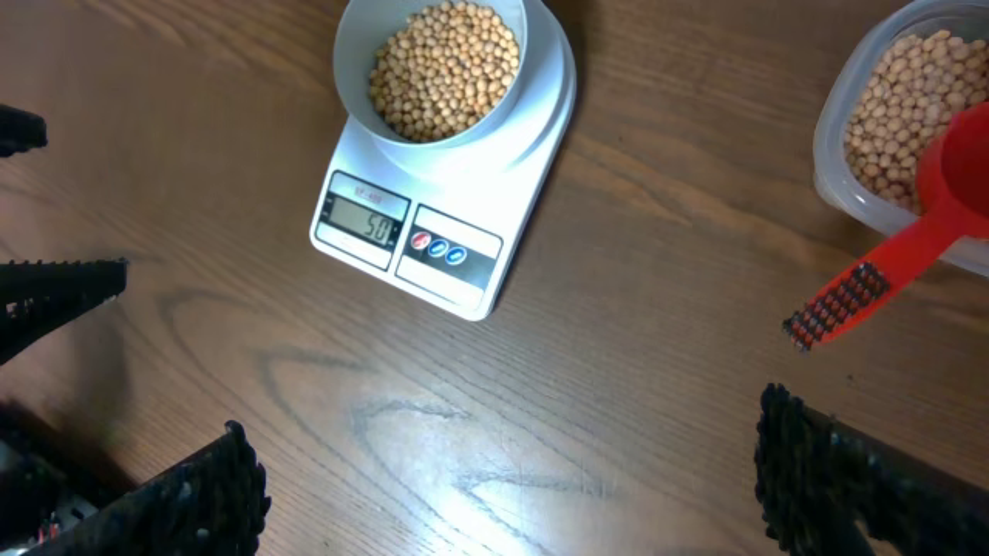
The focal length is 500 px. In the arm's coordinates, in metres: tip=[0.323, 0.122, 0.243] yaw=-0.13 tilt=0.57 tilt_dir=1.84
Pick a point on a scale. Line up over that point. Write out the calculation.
Scale: pixel (421, 218)
Where the gripper would land: (581, 361)
Error right in the picture ≈ -0.108 m
Error up in the picture ≈ 0.098 m
Picture right, in the arm's axes = (cos(yaw), sin(yaw)) = (cos(-0.13), sin(-0.13)) = (0.992, -0.130)
Picture up, in the arm's axes = (-sin(yaw), cos(yaw)) = (0.130, 0.992)
Move = error right · picture right + error up · picture up = -0.108 · (0.992, -0.130) + 0.098 · (0.130, 0.992) = (-0.094, 0.111) m
Goal = tip + move = (0.323, 0.122) + (-0.094, 0.111) = (0.229, 0.233) m
Distance to move = √((-0.094)² + 0.111²) = 0.145 m
Lined up to begin with (within 0.02 m)? 0.145 ≥ 0.02, so no
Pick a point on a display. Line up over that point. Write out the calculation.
Display: pixel (351, 216)
Where the gripper would land: (581, 361)
Error right in the picture ≈ -0.165 m
Error up in the picture ≈ 0.103 m
Picture right, in the arm's axes = (cos(yaw), sin(yaw)) = (cos(-0.13), sin(-0.13)) = (0.992, -0.130)
Picture up, in the arm's axes = (-sin(yaw), cos(yaw)) = (0.130, 0.992)
Move = error right · picture right + error up · picture up = -0.165 · (0.992, -0.130) + 0.103 · (0.130, 0.992) = (-0.150, 0.124) m
Goal = tip + move = (0.323, 0.122) + (-0.150, 0.124) = (0.173, 0.246) m
Distance to move = √((-0.150)² + 0.124²) = 0.195 m
Lined up to begin with (within 0.02 m)? 0.195 ≥ 0.02, so no
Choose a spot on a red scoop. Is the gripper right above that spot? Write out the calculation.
Red scoop: pixel (952, 172)
Where the gripper would land: (581, 361)
Error right in the picture ≈ 0.175 m
Error up in the picture ≈ 0.096 m
Picture right, in the arm's axes = (cos(yaw), sin(yaw)) = (cos(-0.13), sin(-0.13)) = (0.992, -0.130)
Picture up, in the arm's axes = (-sin(yaw), cos(yaw)) = (0.130, 0.992)
Move = error right · picture right + error up · picture up = 0.175 · (0.992, -0.130) + 0.096 · (0.130, 0.992) = (0.186, 0.072) m
Goal = tip + move = (0.323, 0.122) + (0.186, 0.072) = (0.509, 0.194) m
Distance to move = √(0.186² + 0.072²) = 0.199 m
Lined up (within 0.02 m)? 0.199 ≥ 0.02, so no
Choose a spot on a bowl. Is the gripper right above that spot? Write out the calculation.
Bowl: pixel (356, 59)
Where the gripper would land: (581, 361)
Error right in the picture ≈ -0.133 m
Error up in the picture ≈ 0.190 m
Picture right, in the arm's axes = (cos(yaw), sin(yaw)) = (cos(-0.13), sin(-0.13)) = (0.992, -0.130)
Picture up, in the arm's axes = (-sin(yaw), cos(yaw)) = (0.130, 0.992)
Move = error right · picture right + error up · picture up = -0.133 · (0.992, -0.130) + 0.190 · (0.130, 0.992) = (-0.107, 0.206) m
Goal = tip + move = (0.323, 0.122) + (-0.107, 0.206) = (0.216, 0.328) m
Distance to move = √((-0.107)² + 0.206²) = 0.232 m
Lined up (within 0.02 m)? 0.232 ≥ 0.02, so no
